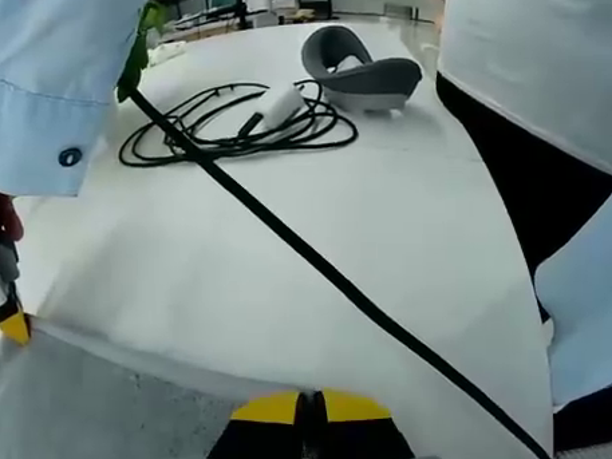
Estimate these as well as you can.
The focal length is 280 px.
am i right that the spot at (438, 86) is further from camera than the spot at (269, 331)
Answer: Yes.
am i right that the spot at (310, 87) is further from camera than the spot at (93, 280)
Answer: Yes.
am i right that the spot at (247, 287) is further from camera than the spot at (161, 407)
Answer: Yes.
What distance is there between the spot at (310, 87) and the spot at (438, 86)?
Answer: 19.5 cm.
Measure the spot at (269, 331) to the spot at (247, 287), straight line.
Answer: 3.5 cm.
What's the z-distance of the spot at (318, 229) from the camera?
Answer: 20.5 cm.
